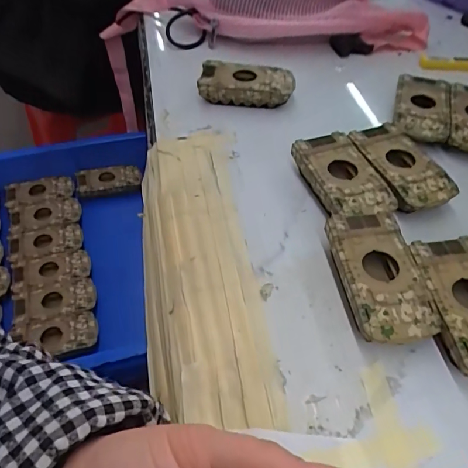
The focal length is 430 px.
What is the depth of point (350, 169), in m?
0.344
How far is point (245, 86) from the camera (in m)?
0.430
